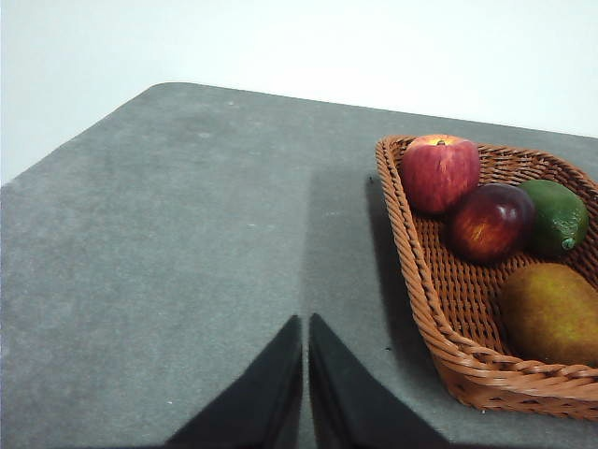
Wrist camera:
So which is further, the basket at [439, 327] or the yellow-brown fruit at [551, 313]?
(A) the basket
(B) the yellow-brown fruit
B
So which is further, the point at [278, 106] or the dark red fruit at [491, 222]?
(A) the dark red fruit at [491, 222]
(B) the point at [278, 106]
B
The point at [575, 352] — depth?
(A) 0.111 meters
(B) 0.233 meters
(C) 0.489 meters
B
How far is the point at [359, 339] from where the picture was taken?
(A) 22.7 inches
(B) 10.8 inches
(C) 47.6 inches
B
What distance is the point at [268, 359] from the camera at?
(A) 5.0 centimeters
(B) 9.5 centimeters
B
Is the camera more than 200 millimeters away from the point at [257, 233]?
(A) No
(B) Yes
B
